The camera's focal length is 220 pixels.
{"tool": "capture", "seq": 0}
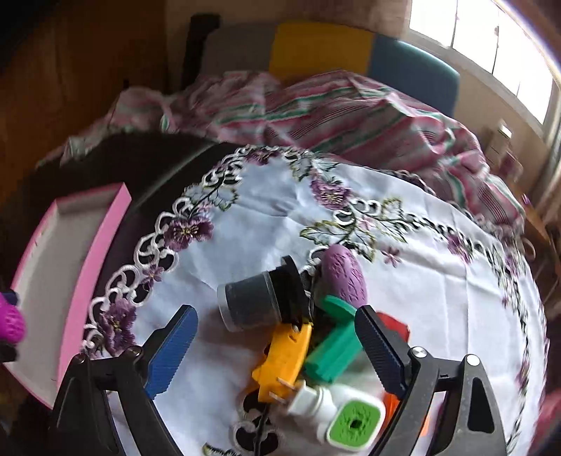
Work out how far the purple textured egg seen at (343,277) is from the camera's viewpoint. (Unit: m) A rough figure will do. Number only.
0.19
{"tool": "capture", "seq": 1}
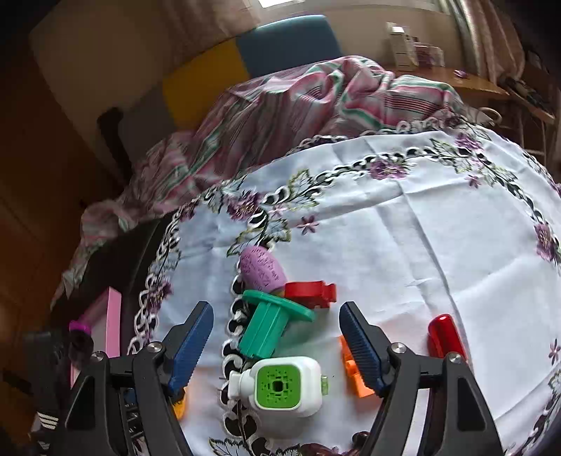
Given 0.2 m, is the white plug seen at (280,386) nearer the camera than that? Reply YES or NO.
YES
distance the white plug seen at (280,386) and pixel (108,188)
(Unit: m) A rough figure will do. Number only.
1.68
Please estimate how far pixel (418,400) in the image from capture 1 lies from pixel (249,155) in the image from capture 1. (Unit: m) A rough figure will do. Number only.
0.58
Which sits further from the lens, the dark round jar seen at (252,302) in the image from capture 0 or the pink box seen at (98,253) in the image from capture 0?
pink box
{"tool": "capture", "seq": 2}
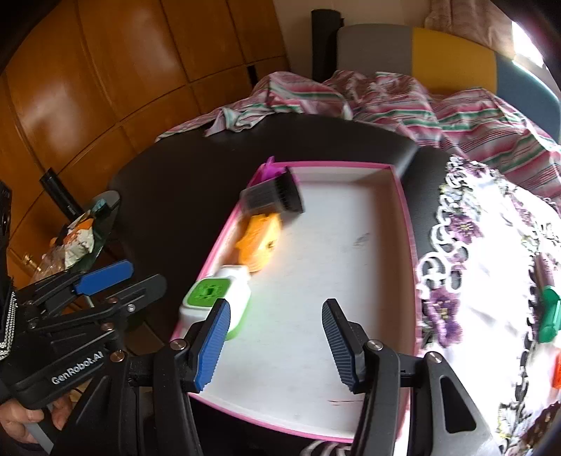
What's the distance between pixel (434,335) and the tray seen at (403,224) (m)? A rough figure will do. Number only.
0.11
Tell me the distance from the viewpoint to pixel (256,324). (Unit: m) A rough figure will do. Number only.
0.19
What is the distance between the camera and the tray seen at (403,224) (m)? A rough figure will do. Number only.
0.19
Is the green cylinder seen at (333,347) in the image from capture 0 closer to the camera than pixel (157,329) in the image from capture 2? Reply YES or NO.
YES
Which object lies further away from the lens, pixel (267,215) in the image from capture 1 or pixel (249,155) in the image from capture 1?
pixel (249,155) in the image from capture 1
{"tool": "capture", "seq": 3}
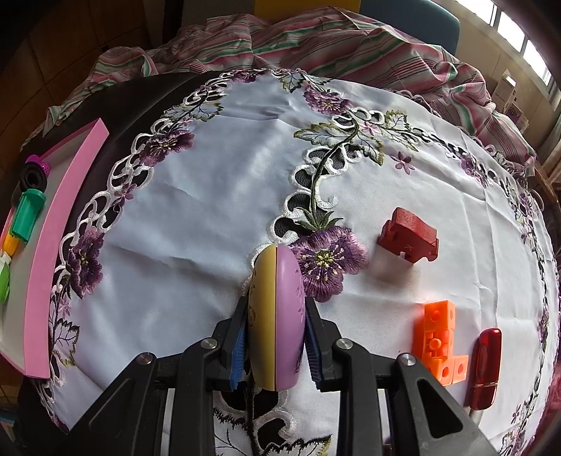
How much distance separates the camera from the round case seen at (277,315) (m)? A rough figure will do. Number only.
0.09
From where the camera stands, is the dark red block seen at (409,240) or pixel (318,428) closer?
pixel (318,428)
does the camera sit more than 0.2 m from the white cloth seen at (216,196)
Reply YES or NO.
NO
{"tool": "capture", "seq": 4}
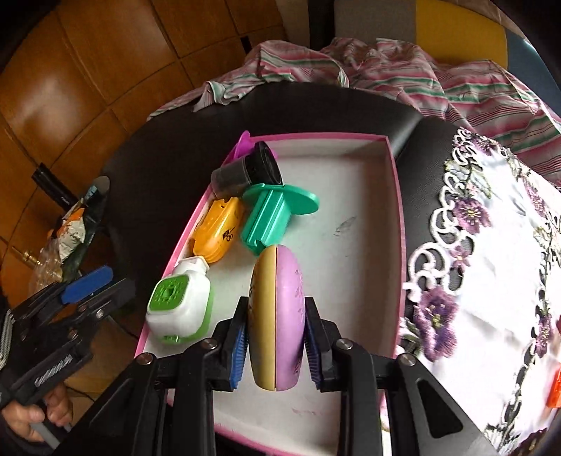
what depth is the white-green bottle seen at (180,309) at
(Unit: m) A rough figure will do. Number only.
0.14
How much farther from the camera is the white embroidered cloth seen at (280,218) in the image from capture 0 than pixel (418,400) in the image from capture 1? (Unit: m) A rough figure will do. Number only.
0.15
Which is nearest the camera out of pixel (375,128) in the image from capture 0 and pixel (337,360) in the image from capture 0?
pixel (337,360) in the image from capture 0
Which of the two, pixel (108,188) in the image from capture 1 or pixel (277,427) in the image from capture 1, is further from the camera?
pixel (108,188) in the image from capture 1
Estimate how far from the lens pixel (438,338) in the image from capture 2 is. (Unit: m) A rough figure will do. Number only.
0.14
